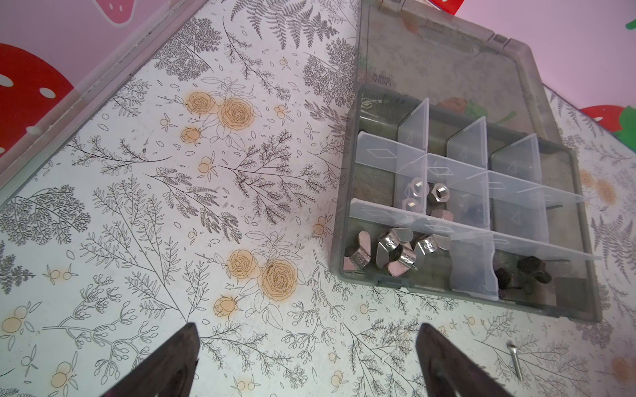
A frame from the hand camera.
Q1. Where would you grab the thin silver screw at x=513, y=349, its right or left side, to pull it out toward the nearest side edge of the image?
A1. right

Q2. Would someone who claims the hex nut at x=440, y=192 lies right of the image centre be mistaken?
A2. no

